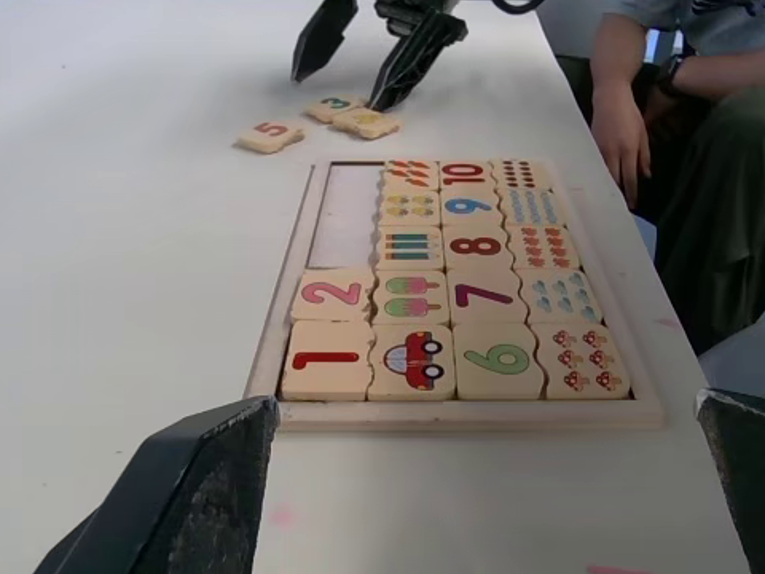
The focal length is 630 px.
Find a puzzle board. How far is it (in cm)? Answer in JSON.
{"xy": [459, 300], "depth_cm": 24.3}
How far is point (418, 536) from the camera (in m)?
0.166
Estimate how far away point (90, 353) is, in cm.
21.9
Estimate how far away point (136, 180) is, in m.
0.327
